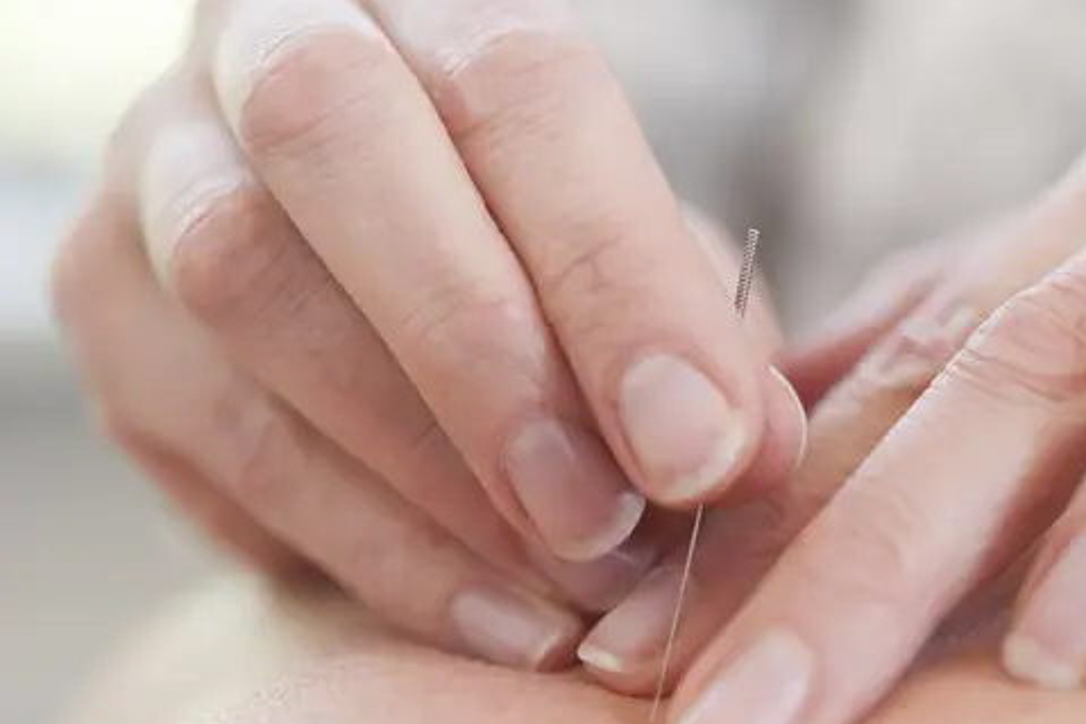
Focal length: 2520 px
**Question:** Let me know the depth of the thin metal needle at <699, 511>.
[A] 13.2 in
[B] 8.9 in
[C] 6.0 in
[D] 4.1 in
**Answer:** [B] 8.9 in

